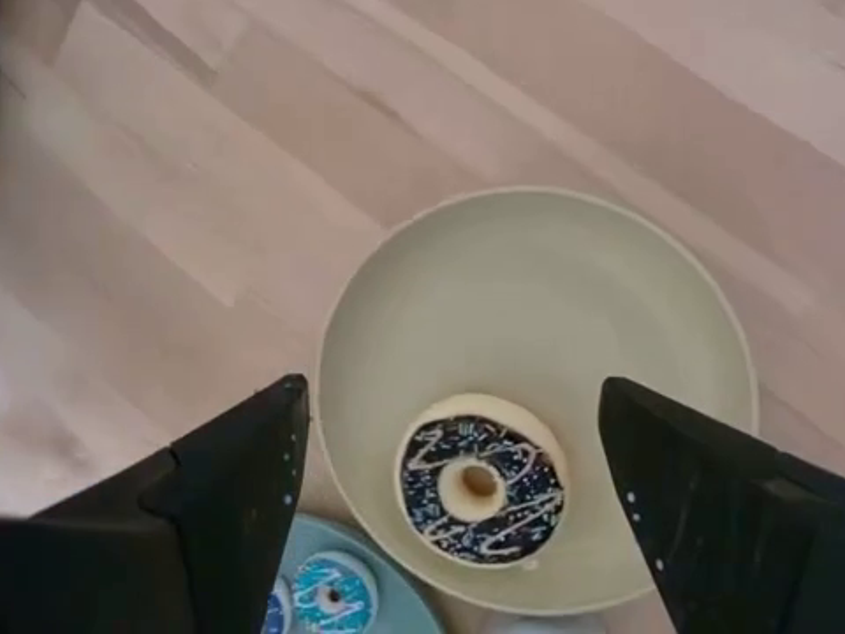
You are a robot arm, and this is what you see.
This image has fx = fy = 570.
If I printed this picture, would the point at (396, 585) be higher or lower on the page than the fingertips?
Lower.
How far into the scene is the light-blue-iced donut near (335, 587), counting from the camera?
Around 309 mm.
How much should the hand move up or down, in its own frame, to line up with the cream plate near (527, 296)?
32 mm down.
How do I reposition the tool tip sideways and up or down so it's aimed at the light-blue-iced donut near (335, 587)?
49 mm to the left; 190 mm down.
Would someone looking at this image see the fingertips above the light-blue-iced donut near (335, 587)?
Yes.
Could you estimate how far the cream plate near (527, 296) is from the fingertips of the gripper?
Around 176 mm.
